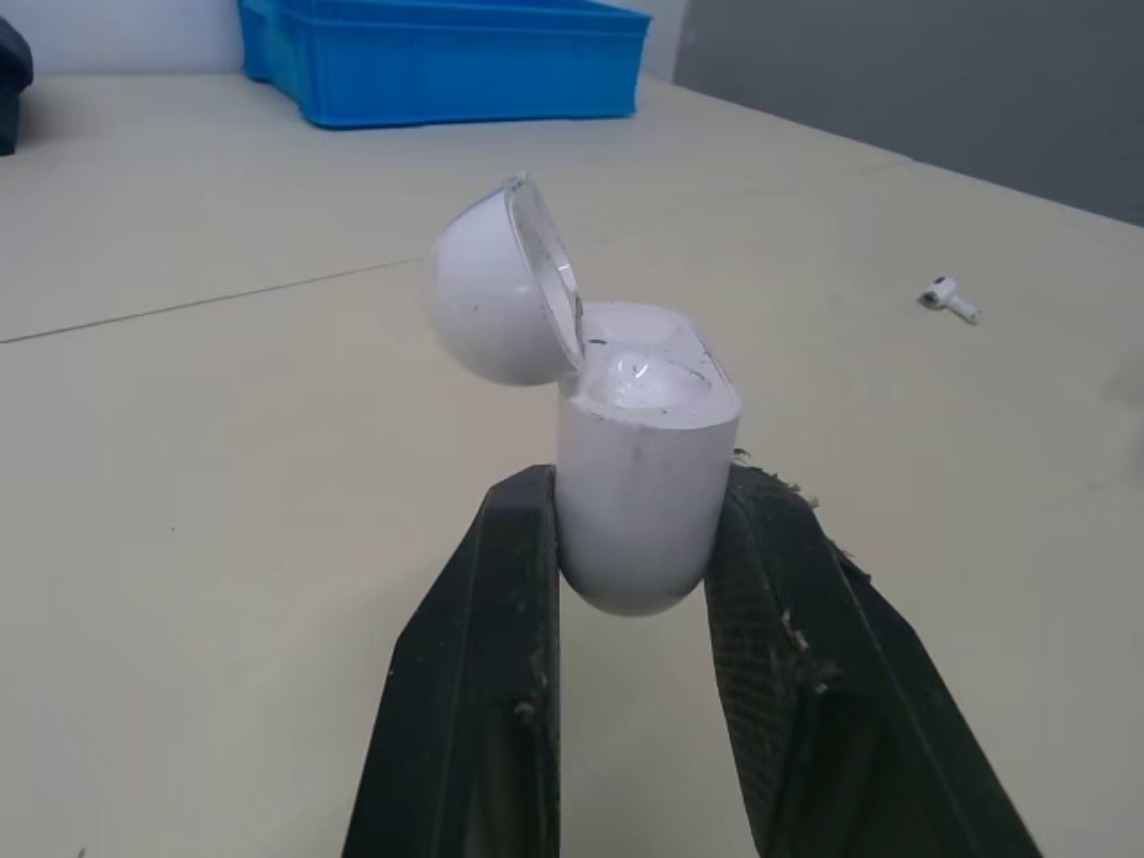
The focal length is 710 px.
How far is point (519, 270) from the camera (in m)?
0.071
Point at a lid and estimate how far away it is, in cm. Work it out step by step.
Location: (496, 286)
Opposite edges: (474, 204), (530, 386)
Apparent size = √((530 - 474)² + (386 - 204)²) = 190 px
Actual size ≈ 2.0 cm
Distance from the camera = focal length × actual size / apparent size = 710 × 2.0 / 190 = 7.5 cm
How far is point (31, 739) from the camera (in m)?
0.128
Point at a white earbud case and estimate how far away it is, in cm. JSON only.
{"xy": [647, 467], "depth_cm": 7.3}
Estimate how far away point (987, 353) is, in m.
0.310
